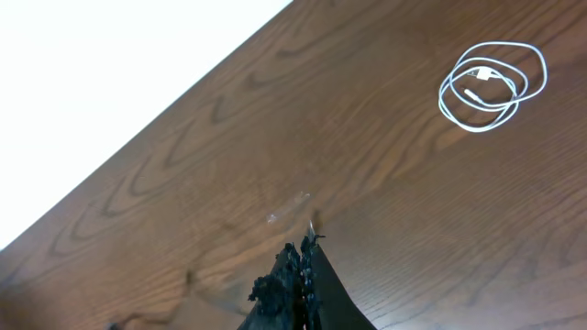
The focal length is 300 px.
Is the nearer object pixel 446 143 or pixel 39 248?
pixel 446 143

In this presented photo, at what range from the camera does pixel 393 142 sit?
0.421 metres

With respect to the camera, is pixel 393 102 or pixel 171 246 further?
pixel 171 246

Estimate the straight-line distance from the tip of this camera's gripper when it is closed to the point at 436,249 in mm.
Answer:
352

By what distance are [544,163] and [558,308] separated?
0.532ft

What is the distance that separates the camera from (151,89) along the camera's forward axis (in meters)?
0.545

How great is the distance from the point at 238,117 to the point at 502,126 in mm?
397

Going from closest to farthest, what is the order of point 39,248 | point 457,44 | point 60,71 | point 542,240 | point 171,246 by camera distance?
point 542,240
point 457,44
point 60,71
point 171,246
point 39,248

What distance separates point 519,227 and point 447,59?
0.772 ft

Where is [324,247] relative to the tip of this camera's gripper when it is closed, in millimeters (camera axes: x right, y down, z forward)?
(50, 90, 346)

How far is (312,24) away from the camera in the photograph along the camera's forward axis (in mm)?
500

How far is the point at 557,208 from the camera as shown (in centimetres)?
34.0

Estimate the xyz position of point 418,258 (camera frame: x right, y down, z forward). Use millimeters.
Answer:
(168, 125, 389)

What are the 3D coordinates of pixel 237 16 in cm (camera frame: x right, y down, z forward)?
(-8.9, -24.6, 49.4)

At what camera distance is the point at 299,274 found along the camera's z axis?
0.078m

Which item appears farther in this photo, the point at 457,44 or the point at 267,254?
the point at 267,254

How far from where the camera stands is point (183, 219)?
55.2 cm

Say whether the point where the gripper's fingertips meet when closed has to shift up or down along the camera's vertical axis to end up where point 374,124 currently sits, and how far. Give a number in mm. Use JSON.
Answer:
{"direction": "up", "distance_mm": 93}

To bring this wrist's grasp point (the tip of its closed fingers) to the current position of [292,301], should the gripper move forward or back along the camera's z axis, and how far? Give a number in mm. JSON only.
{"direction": "back", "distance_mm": 29}

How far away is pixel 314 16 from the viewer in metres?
0.500

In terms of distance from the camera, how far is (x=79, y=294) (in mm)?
638

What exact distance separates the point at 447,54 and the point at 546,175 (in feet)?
0.641

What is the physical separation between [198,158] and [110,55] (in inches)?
8.44

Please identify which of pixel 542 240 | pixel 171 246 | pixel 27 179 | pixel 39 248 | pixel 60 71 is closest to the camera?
pixel 542 240

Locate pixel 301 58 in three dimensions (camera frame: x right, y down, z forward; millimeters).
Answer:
(18, -177, 499)

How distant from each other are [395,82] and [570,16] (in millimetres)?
209

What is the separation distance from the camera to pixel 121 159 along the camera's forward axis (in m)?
0.641
